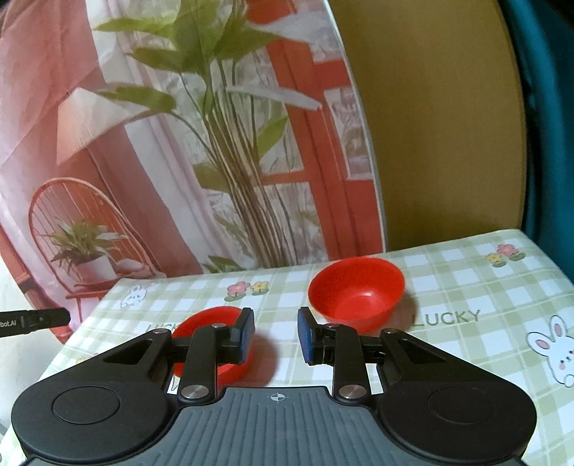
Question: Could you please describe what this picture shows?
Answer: Black gripper jaws reach over a table with a light checkered cloth that holds two red containers, with a printed backdrop of a plant and a chair, a brown panel and a teal curtain behind.

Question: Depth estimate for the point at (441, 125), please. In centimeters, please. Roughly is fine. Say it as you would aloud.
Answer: thirty-three centimetres

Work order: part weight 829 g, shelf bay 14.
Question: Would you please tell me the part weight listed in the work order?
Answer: The part weight listed is 829 g.

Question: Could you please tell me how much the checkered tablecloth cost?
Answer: I can't tell what the tablecloth cost from the photo.

